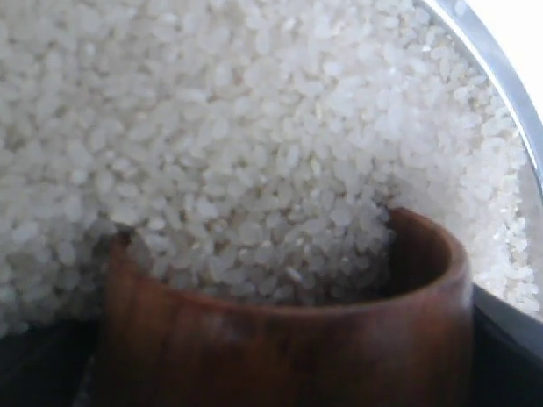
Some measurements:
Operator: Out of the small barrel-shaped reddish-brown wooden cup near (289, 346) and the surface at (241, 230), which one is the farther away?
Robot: the surface at (241, 230)
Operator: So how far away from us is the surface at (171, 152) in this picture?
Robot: roughly 9.2cm
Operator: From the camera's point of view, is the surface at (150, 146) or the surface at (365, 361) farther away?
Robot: the surface at (150, 146)
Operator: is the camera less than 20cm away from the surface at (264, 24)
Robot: yes
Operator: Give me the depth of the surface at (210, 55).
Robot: roughly 9.6cm
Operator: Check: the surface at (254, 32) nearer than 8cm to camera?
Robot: no
